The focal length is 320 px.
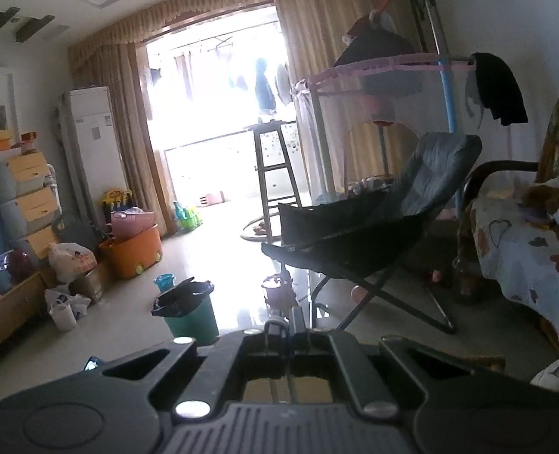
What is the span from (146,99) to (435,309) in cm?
328.0

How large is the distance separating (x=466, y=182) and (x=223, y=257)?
1754 mm

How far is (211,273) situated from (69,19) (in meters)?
2.878

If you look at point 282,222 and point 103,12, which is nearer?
point 282,222

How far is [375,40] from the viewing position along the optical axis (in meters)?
1.805

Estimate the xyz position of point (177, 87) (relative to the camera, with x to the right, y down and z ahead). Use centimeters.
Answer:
(-118.3, -162.6, 335.2)

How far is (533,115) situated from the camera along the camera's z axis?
134.8cm

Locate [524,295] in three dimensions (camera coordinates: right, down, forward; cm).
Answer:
(73.2, 19.7, 73.6)

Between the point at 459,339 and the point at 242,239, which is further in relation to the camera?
the point at 242,239

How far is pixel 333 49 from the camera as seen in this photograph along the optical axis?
8.472 ft

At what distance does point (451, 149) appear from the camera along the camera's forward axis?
95.0 cm

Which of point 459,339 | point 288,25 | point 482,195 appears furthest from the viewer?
point 288,25

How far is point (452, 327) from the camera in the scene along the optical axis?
101.3 cm

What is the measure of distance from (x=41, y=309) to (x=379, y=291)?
7.041 ft

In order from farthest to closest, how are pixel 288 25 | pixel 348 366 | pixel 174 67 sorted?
pixel 174 67, pixel 288 25, pixel 348 366

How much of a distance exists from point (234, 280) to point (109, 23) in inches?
120.66

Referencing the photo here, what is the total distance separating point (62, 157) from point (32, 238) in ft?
3.900

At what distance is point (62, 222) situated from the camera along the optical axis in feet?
7.083

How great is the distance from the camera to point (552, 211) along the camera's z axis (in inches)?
31.92

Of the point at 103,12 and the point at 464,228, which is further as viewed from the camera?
the point at 103,12

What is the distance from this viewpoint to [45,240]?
6.377 feet

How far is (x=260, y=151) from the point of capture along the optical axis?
2.153 meters

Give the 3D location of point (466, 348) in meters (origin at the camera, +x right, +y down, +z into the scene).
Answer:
(0.654, 0.421, 0.925)
